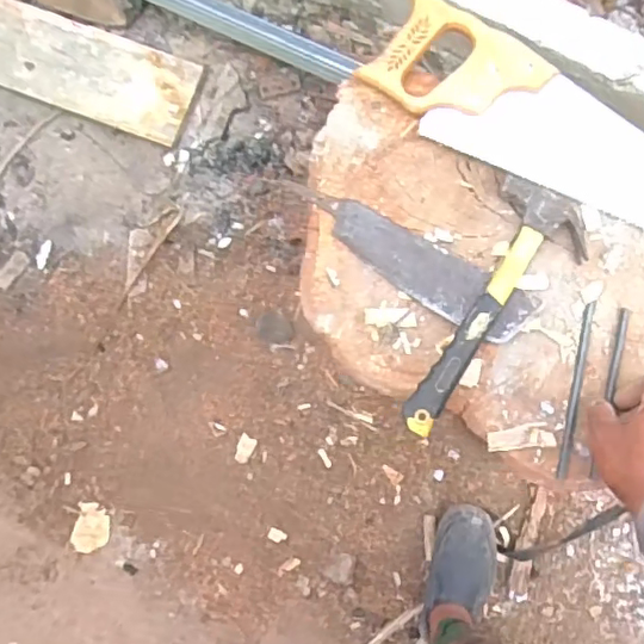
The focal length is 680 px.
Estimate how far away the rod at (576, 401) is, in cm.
66.3
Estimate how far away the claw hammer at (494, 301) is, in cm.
64.8
